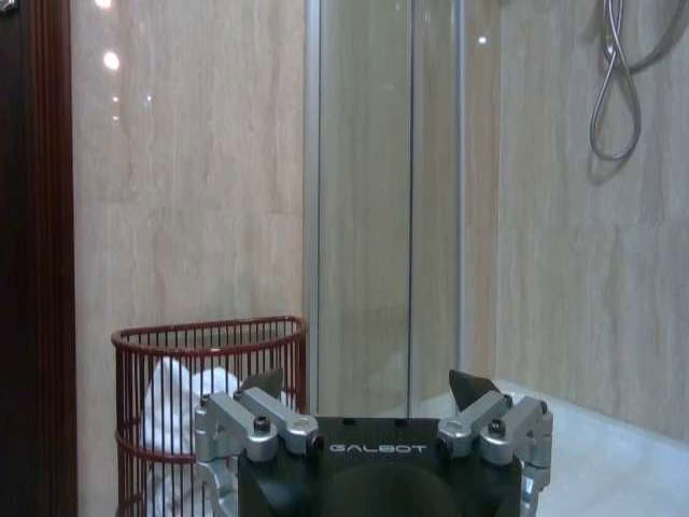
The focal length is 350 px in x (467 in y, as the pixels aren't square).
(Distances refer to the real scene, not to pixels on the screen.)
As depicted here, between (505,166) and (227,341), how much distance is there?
1.154m

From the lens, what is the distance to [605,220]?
112.2 cm

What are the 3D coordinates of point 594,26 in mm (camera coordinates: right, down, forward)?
(814, -593, 1166)

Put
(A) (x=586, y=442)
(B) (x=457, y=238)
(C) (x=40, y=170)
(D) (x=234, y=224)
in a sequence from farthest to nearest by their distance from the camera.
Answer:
(A) (x=586, y=442) > (D) (x=234, y=224) > (C) (x=40, y=170) > (B) (x=457, y=238)

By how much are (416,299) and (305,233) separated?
0.403 meters

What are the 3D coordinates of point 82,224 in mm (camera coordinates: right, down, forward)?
(-541, -57, 696)

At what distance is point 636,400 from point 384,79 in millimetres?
1035

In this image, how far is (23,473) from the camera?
736 mm

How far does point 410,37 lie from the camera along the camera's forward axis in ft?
2.133

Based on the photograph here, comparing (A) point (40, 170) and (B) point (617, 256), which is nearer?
(A) point (40, 170)

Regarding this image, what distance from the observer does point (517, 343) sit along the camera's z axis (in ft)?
4.380

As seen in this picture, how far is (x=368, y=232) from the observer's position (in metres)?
0.763

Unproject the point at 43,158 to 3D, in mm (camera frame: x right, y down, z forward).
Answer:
(-579, -146, 651)

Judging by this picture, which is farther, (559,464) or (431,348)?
(559,464)

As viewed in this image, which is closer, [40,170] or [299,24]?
[40,170]

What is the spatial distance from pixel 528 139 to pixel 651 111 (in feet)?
1.192

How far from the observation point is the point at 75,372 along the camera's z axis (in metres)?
0.691

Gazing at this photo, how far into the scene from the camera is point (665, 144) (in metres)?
1.014

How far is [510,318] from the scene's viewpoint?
135.7 cm

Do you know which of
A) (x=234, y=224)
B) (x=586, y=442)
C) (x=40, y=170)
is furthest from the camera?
(x=586, y=442)

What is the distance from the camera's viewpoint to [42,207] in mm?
653

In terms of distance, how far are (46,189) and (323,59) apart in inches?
25.48

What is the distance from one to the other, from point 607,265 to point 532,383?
1.295ft
